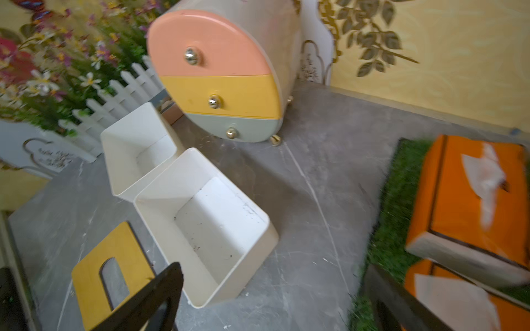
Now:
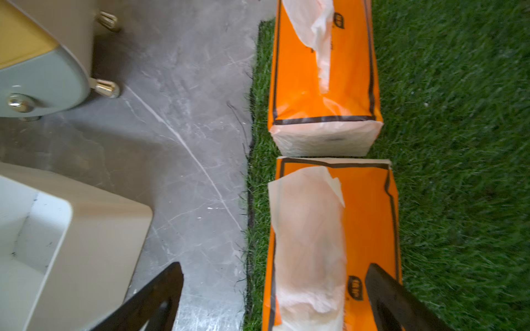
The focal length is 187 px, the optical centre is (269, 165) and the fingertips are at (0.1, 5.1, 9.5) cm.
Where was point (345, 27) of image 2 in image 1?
[509, 191]
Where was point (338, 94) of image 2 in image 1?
[498, 238]
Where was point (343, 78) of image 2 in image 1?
[504, 228]
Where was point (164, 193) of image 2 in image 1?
[291, 229]
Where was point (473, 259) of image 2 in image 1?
out of view
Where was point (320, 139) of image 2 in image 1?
[461, 259]
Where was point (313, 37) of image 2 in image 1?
[482, 190]
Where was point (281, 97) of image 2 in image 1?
[439, 215]
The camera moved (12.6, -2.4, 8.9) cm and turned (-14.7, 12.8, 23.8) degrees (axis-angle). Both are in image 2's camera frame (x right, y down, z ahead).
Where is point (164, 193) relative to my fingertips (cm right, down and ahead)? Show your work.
Match in image 1: (291, 229)
Lens distortion: small
Corrected for the turn = (291, 229) rotated by (14.7, -12.8, -23.8) degrees = (263, 174)
Parallax in x = 263 − 164 = 99 px
Pixels from centre = 263 − 269 = -6 px
Depth = (focal length × move right − pixels from centre × move ahead) ÷ parallax = (187 × 12.6 − (-6) × 8.9) ÷ 99 = (2356.2 − (-53.4)) ÷ 99 = 2409.6 ÷ 99 = 24.3 cm
Right of the camera ≈ -13.8 cm
Down from the camera ≈ 3.4 cm
Offset = (right, down, depth) − fingertips = (-13.8, 3.4, 24.3) − (0.1, 5.1, 9.5) = (-13.9, -1.7, 14.8) cm
Between the fingers? no
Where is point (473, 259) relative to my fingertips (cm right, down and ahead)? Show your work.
Match in image 1: out of view, so can't triangulate
Depth by eye ≈ 17.6 cm
Right of the camera ≈ 19.3 cm
Down from the camera ≈ 8.3 cm
Offset = (right, down, depth) − fingertips = (19.3, 8.3, 17.6) − (0.1, 5.1, 9.5) = (19.2, 3.2, 8.1) cm
Between the fingers? no
